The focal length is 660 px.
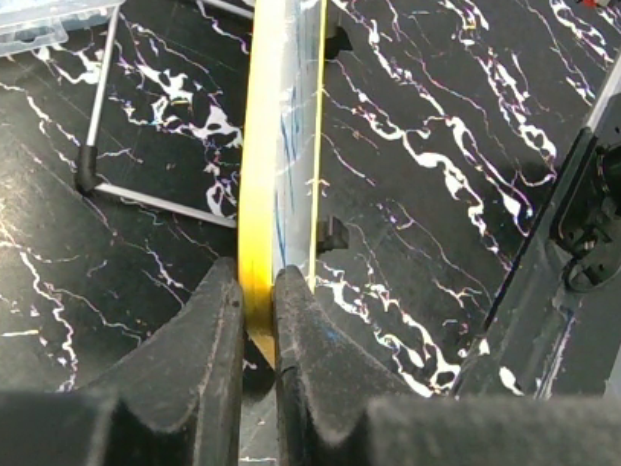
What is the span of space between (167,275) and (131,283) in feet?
0.069

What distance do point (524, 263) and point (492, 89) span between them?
0.149m

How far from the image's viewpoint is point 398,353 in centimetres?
45.0

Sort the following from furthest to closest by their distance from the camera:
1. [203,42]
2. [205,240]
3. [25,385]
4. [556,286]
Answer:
[556,286] > [203,42] > [205,240] > [25,385]

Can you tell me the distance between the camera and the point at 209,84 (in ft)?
1.385

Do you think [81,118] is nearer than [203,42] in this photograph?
Yes

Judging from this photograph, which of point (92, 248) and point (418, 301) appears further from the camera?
point (418, 301)

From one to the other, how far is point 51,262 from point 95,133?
7.9cm

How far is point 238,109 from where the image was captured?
0.429 meters

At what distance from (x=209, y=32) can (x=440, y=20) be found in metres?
0.217

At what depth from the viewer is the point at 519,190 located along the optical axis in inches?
21.72

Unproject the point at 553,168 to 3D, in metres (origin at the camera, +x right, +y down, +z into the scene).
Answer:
(0.208, -0.056, 0.580)

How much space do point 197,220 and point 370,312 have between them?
13.3cm

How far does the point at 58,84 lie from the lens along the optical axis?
370mm

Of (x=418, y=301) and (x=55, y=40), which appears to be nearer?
(x=55, y=40)

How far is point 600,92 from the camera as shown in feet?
2.117

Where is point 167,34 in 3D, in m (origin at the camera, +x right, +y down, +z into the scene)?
(-0.093, -0.128, 0.414)

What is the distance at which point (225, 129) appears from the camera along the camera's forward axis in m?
0.421

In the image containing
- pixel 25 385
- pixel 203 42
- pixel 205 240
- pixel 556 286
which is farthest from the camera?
pixel 556 286

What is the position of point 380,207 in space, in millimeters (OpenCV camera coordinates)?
(49, -19, 472)

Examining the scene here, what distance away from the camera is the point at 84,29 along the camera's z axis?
0.386 m

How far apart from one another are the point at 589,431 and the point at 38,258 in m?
0.342

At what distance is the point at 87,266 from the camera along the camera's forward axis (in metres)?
0.356
